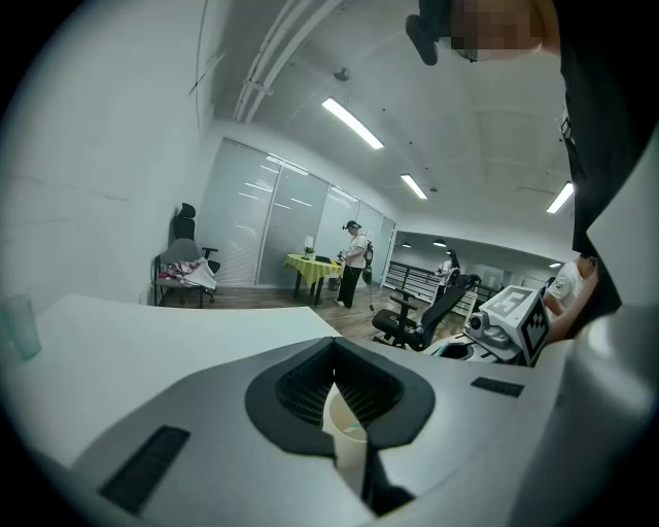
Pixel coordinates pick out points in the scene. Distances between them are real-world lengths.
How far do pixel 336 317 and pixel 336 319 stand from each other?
77 mm

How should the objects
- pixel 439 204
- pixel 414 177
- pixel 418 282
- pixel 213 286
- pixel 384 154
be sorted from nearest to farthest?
pixel 213 286
pixel 384 154
pixel 414 177
pixel 439 204
pixel 418 282

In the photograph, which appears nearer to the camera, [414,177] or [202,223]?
[202,223]

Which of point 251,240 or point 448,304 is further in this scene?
point 251,240

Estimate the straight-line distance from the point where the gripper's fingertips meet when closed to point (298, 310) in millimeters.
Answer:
524

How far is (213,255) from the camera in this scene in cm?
206.8

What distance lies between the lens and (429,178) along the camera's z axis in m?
3.650

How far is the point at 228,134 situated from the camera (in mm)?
1708

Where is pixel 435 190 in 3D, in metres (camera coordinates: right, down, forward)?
(2.324, -1.604, 2.899)

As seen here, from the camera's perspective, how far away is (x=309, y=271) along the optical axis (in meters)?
2.177

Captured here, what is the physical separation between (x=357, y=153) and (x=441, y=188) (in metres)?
2.855

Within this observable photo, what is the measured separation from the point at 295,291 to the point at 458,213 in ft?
16.491

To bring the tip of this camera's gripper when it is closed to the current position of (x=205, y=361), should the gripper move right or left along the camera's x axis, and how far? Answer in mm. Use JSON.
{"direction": "left", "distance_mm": 267}

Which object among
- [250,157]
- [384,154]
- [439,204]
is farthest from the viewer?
[439,204]

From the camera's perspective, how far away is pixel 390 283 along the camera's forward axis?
216.24 inches

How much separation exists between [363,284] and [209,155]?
14.882ft

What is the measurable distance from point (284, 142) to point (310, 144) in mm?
539

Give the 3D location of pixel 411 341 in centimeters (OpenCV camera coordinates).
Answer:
(70.6, 68.7, 118.6)

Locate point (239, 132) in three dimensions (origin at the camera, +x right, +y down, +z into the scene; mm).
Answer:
(-1429, -2055, 1801)

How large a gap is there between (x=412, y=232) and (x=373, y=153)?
108.26 inches

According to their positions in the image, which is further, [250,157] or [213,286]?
[250,157]

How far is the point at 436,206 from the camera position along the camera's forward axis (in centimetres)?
424.8

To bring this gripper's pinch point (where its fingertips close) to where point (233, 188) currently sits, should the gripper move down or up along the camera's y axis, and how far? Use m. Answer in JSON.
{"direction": "up", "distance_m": 1.193}

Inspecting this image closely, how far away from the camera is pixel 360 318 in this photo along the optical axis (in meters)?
2.436

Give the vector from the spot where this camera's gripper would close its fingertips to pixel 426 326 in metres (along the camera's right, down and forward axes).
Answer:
(0.814, 0.495, 1.041)

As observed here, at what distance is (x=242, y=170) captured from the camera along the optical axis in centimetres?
203.3

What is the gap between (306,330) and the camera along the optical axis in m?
0.472
